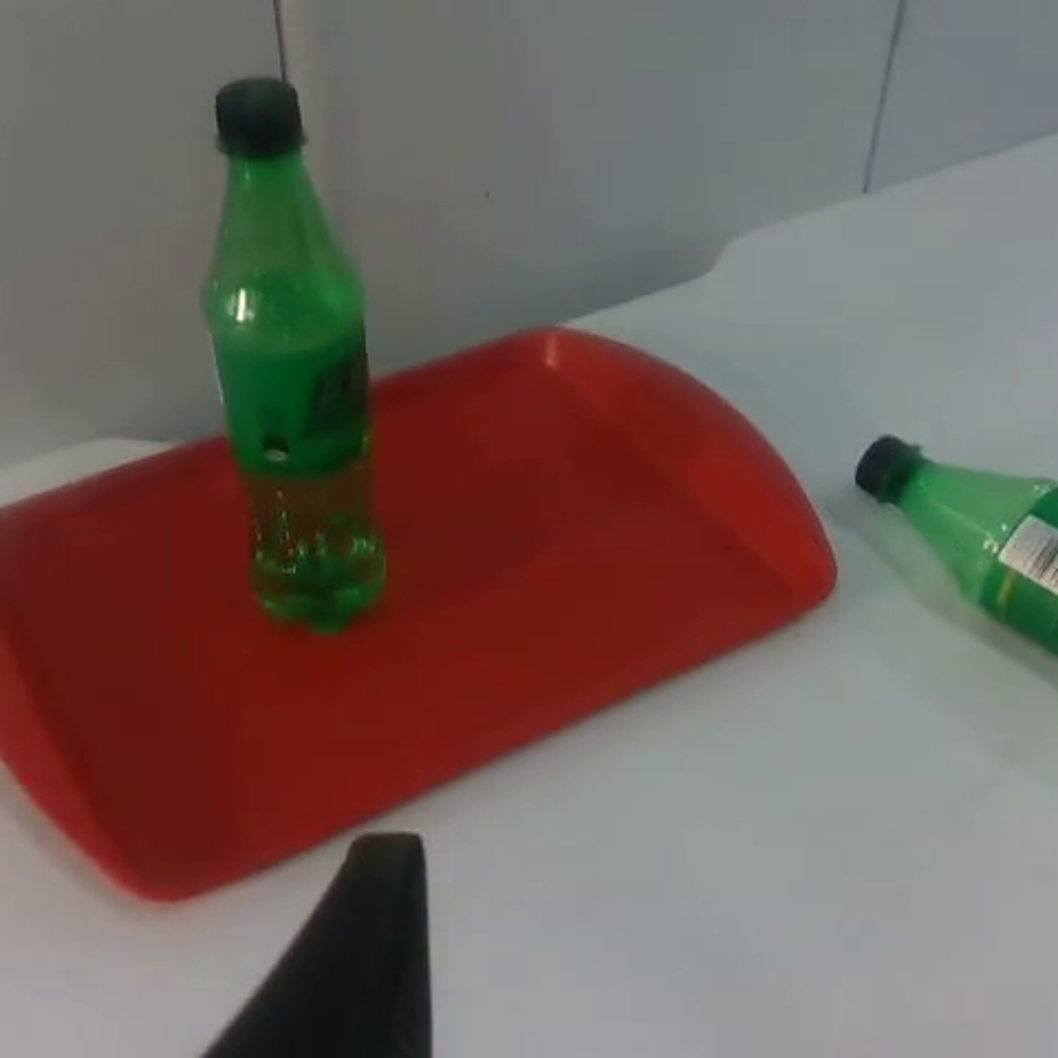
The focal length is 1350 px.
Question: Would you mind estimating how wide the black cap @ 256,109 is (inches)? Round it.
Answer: 1 inch

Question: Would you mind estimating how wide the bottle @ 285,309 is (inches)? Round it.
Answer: 2 inches

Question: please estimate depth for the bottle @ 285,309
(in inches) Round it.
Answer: 19 inches

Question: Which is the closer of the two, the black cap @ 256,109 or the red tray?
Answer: the black cap

